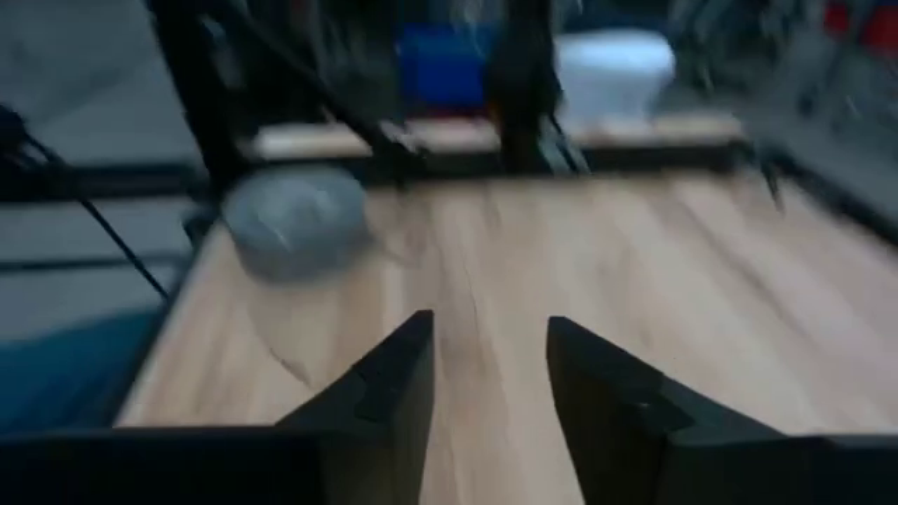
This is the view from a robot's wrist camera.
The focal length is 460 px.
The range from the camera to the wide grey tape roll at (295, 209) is 47.4 centimeters.
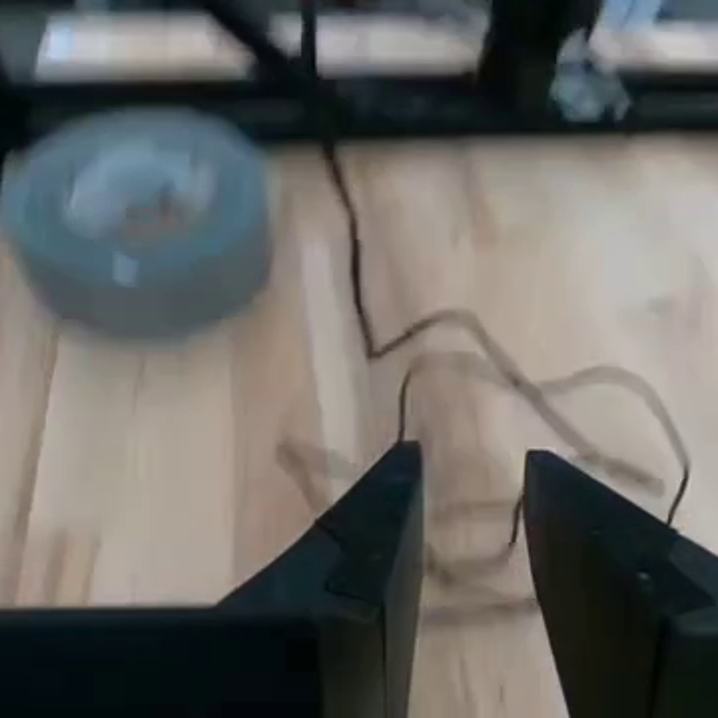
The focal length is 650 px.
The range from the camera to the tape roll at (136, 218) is 38.7 centimeters.
